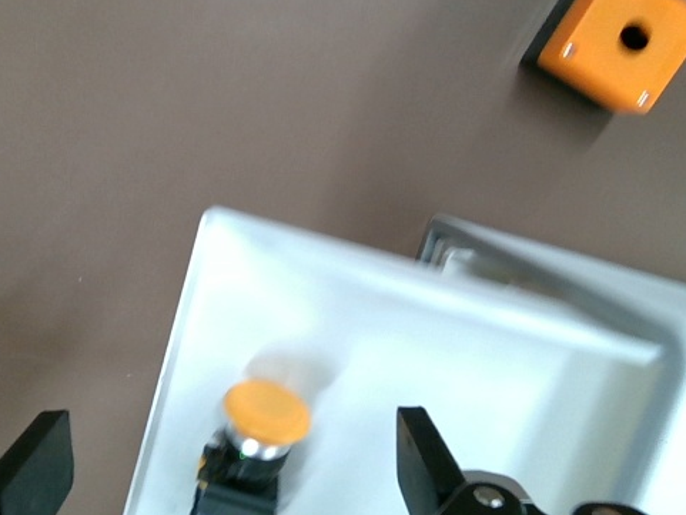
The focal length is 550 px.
In the wrist camera frame, the gripper points at the button at (260, 442) by going down.
Counting only the direction the gripper points, the button at (260, 442) is ahead of the jaw tips by 64 mm.
To line the gripper up with the button at (260, 442), it needs to move 7 mm right.
